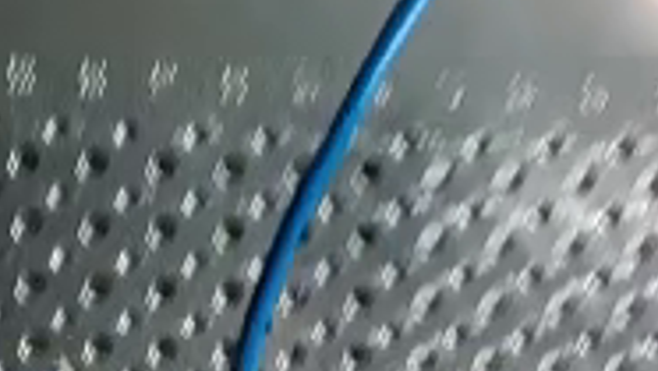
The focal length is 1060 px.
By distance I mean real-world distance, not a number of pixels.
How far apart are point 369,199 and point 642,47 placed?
84mm

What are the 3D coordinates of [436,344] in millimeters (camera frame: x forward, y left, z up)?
(326, -33, -49)

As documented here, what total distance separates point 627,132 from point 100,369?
6.73 inches

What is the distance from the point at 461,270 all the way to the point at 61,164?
122 mm

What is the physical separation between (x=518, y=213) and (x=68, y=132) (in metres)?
0.132

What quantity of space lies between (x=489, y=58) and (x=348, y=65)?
0.039 m

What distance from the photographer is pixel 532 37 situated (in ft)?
0.986

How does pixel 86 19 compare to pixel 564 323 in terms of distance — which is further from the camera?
pixel 564 323

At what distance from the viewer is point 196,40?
29.7cm

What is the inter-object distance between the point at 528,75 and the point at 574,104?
16 mm

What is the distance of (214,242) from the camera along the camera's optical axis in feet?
1.029

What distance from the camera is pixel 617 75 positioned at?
0.305 metres

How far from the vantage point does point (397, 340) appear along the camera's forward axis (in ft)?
1.068

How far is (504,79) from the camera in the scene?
0.304 m

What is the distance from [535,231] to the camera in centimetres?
31.7

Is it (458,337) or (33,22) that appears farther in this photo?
(458,337)

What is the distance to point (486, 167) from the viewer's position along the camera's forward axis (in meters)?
0.311

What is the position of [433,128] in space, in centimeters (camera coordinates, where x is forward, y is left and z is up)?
(30.7, -2.9, 1.6)

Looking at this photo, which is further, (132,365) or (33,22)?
(132,365)

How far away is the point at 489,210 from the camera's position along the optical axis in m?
0.315

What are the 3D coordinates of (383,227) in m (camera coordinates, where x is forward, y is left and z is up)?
(0.315, -0.016, -0.013)
